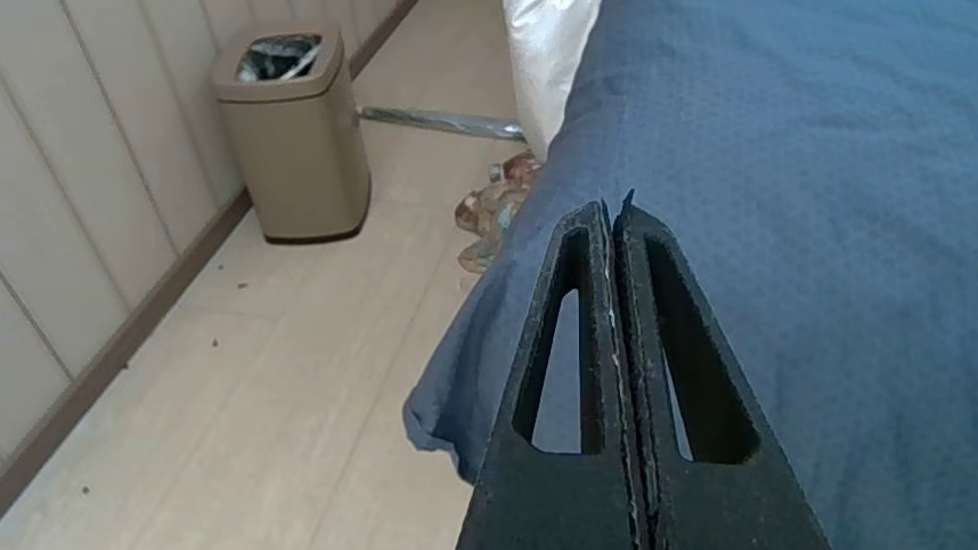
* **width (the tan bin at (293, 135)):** 17.3 centimeters
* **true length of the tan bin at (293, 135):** 30.7 centimeters
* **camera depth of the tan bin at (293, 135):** 95.7 centimeters
